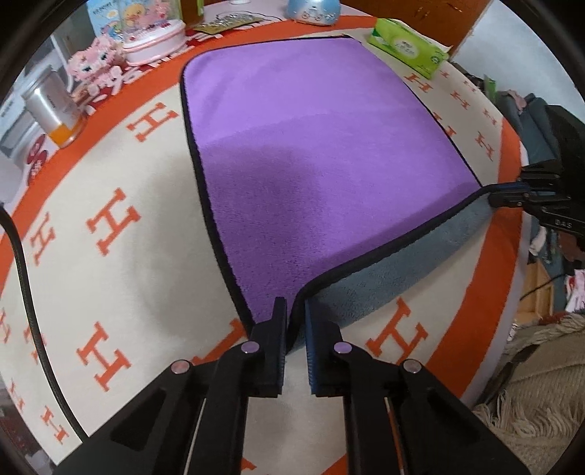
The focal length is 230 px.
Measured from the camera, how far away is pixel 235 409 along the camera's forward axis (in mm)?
49

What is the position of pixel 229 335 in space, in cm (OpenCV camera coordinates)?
(-4.0, 5.8, 13.5)

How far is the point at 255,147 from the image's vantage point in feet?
0.544

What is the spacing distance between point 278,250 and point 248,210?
3.5cm

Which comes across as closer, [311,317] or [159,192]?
[311,317]

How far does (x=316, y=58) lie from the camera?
212 mm

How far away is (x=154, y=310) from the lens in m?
0.131

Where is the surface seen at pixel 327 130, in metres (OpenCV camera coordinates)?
(0.033, -0.104, 0.180)

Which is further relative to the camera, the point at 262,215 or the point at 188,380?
the point at 262,215

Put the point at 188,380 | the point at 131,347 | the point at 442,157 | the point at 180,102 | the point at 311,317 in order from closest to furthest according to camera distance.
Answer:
the point at 188,380 → the point at 311,317 → the point at 131,347 → the point at 180,102 → the point at 442,157

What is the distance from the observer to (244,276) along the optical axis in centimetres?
14.2

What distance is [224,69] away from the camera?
18.7 centimetres

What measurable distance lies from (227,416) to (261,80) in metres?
0.262

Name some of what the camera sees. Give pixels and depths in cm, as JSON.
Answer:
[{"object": "purple towel", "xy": [322, 154], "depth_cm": 17.2}, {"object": "orange-lettered tablecloth", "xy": [109, 227], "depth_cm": 13.9}]

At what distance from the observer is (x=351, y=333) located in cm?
14.6

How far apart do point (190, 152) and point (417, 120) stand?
0.252m

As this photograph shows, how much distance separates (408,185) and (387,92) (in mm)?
145

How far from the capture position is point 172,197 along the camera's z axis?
5.99 inches
